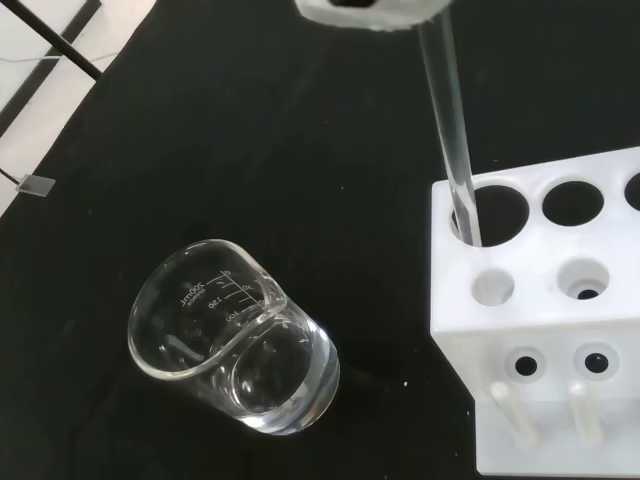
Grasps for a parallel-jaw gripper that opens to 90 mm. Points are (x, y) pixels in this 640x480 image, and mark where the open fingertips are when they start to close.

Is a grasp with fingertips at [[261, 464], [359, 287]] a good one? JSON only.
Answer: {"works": false, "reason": "misses"}

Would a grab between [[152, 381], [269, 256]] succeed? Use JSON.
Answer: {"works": true}

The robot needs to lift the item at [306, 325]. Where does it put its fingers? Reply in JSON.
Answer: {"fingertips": [[163, 409], [281, 256]]}

